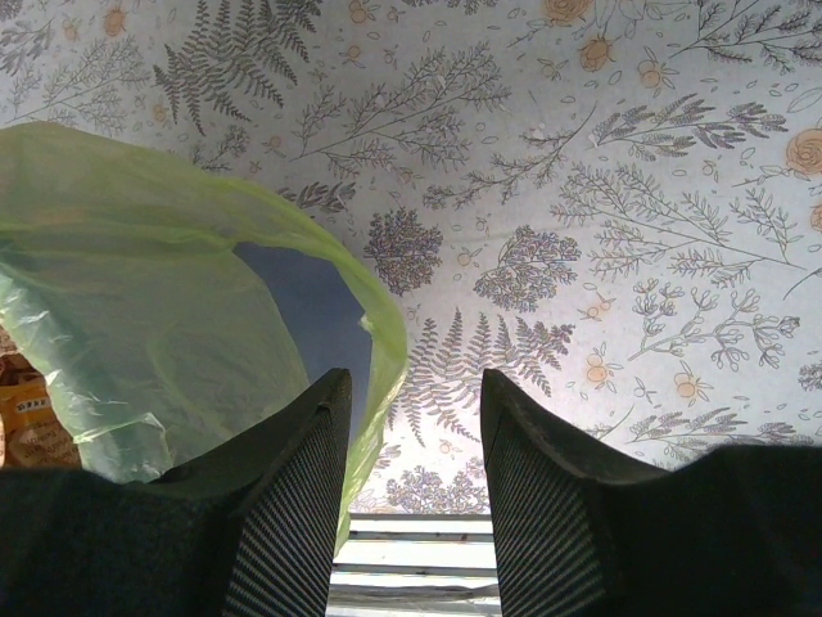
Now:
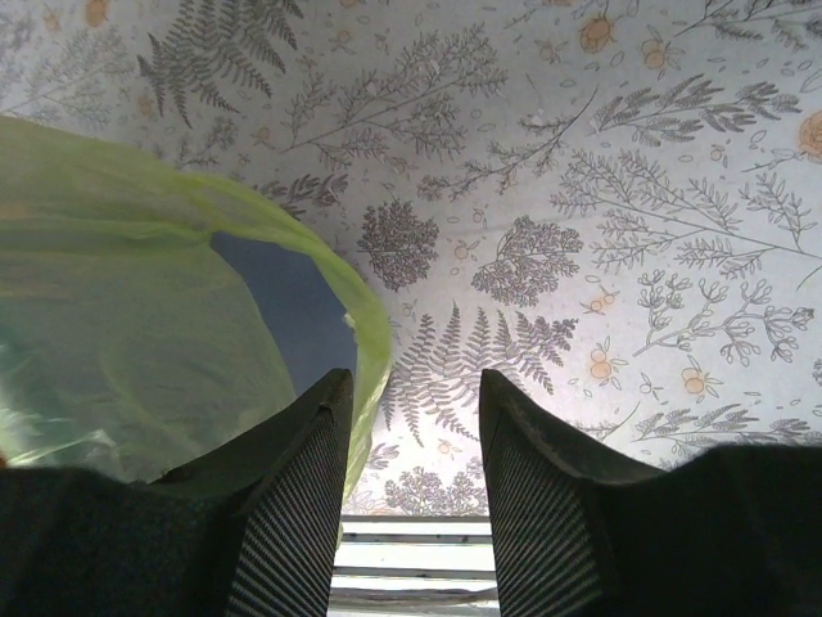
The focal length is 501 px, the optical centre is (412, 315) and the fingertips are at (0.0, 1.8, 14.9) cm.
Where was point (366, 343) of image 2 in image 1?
[385, 344]
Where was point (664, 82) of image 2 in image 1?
[659, 101]
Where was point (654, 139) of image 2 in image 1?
[649, 154]
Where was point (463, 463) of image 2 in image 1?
[462, 463]
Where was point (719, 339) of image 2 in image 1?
[710, 346]
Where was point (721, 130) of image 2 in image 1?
[712, 146]
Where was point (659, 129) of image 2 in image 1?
[654, 144]
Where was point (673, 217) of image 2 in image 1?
[667, 229]
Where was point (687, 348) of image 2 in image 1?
[680, 354]
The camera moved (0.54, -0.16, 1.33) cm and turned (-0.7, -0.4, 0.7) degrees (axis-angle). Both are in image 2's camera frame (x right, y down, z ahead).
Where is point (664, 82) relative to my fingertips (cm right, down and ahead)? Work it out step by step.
Same point in image 1: (659, 101)
Lens distortion: small
With the camera's turn undone = (659, 101) rotated by (0.7, 0.4, -0.7) degrees = (662, 90)
Shift in y = 90 - 82 = 8 px, too small to triangulate
Depth ≈ 29.8 cm
Right of the camera ≈ 15.2 cm
Down from the camera ≈ -14.1 cm
From the fingertips = (right, down, depth) - fingertips = (15.2, -14.1, 29.8) - (0.0, 1.8, 14.9) = (15.2, -15.9, 14.9) cm
Between the fingers? no
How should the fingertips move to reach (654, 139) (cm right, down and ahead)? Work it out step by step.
Same point in image 1: (649, 154)
Lens distortion: small
With the camera's turn undone = (649, 154) rotated by (0.7, 0.4, -0.7) degrees = (652, 144)
Shift in y = 144 - 139 = 5 px, too small to triangulate
Depth ≈ 30.6 cm
Right of the camera ≈ 14.9 cm
Down from the camera ≈ -10.9 cm
From the fingertips = (right, down, depth) - fingertips = (14.9, -10.9, 30.6) - (0.0, 1.8, 14.9) = (14.9, -12.7, 15.7) cm
Between the fingers? no
